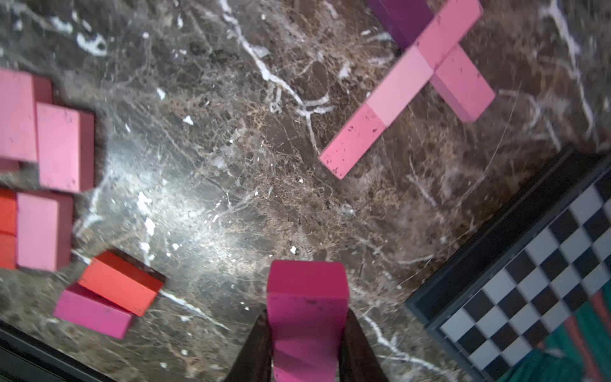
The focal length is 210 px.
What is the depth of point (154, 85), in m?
0.179
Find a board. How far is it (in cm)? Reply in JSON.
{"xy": [529, 265], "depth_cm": 21.7}
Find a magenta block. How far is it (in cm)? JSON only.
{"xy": [308, 284], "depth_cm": 7.7}
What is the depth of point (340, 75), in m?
0.196
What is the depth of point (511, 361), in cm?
24.3
